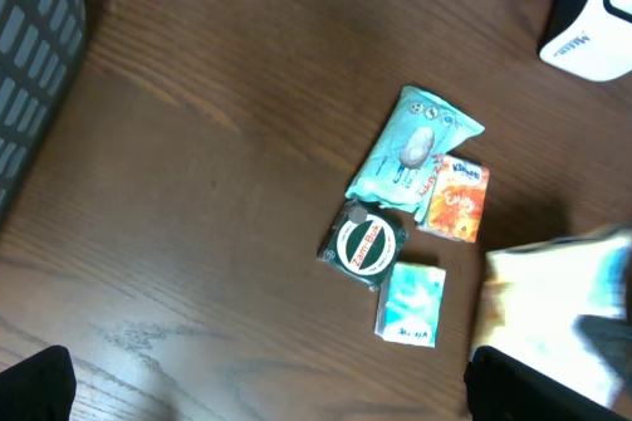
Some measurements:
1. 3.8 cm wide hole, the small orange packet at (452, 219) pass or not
nope
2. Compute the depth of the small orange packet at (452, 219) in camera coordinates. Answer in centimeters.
Its depth is about 38.0 cm.
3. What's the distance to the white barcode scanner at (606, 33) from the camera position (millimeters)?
Maybe 376 mm.
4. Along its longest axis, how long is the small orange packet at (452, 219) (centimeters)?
Probably 7.2 cm.
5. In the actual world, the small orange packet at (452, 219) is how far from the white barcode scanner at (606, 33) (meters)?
Straight line: 0.224 m.
